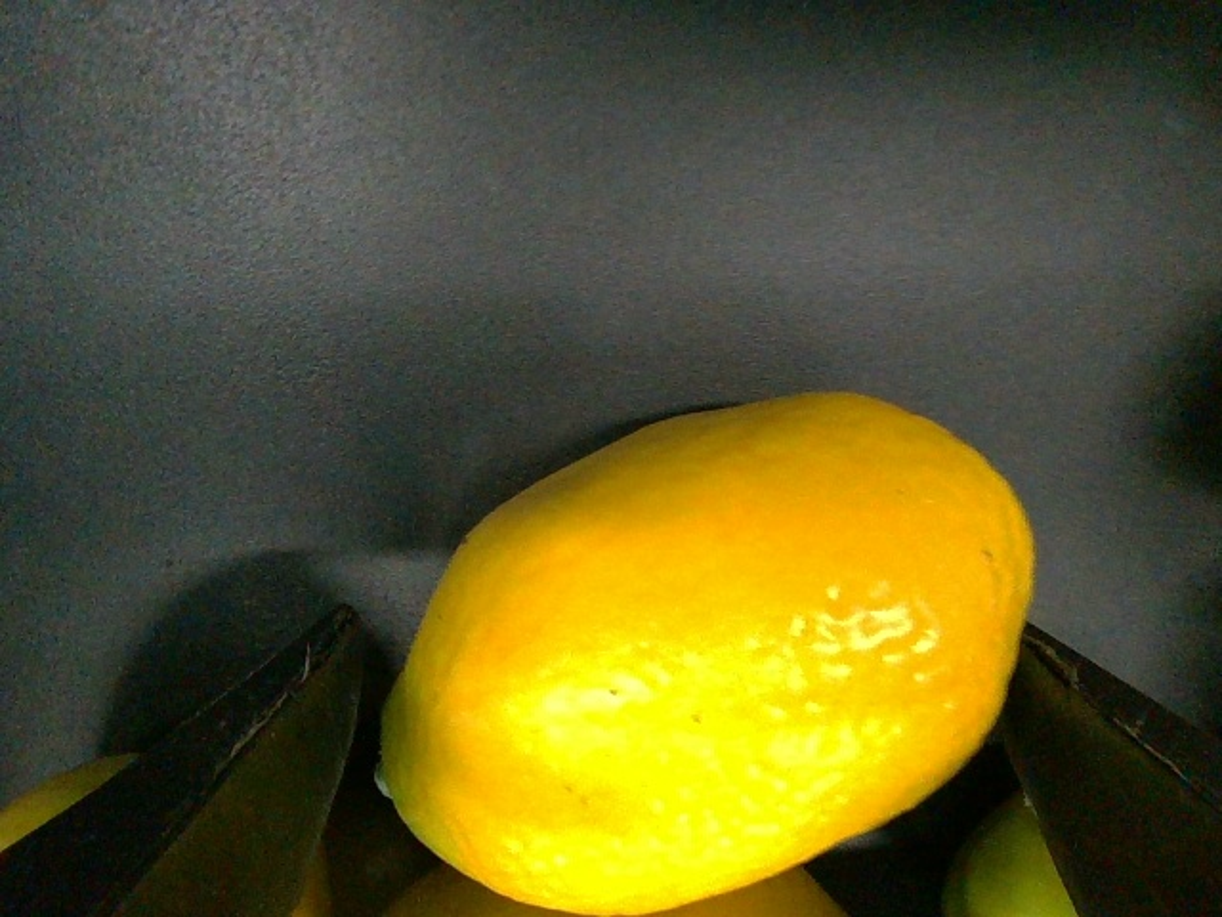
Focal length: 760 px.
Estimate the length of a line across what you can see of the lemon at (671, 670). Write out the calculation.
Real size ≈ 8.0 cm
Edges: (396, 806), (1018, 501)
Apparent size = sqrt((1018 - 396)^2 + (806 - 501)^2) = 693 px
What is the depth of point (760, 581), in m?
0.074
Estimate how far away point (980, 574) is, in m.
0.079
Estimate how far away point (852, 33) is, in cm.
10.6
